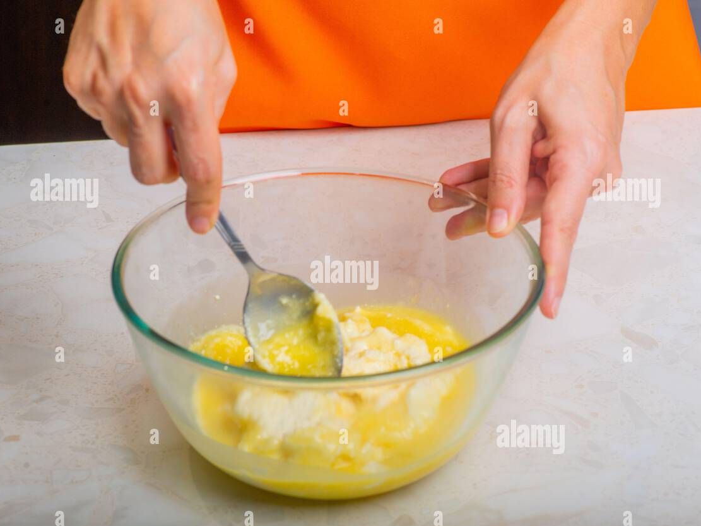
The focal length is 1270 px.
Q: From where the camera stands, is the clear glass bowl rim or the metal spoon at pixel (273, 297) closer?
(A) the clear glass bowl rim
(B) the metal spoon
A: A
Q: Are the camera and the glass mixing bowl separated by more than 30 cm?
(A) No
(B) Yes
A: B
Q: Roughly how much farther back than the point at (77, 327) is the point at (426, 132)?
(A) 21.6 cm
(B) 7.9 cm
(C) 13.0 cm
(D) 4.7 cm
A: A
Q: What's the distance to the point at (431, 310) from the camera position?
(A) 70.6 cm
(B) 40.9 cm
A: A
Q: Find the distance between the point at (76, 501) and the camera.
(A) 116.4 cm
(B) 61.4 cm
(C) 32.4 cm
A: B
